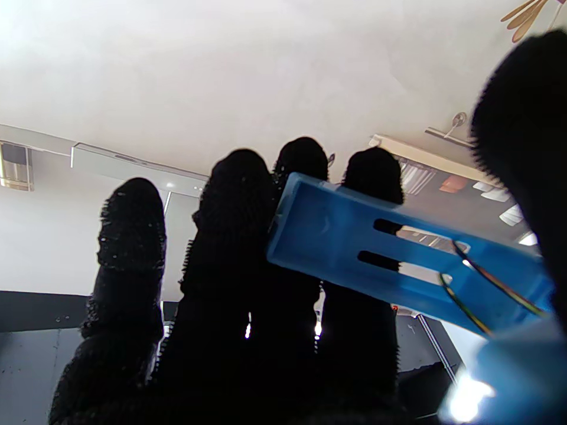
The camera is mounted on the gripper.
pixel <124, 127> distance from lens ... 55.9 centimeters
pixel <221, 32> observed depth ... 49.2 centimeters
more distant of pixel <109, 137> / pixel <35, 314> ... pixel <35, 314>
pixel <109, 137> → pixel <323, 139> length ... 40.6 centimeters
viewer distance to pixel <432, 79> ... 61.9 centimeters
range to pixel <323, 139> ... 66.2 centimeters
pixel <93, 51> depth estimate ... 46.9 centimeters
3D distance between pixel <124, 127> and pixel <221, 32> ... 23.6 centimeters
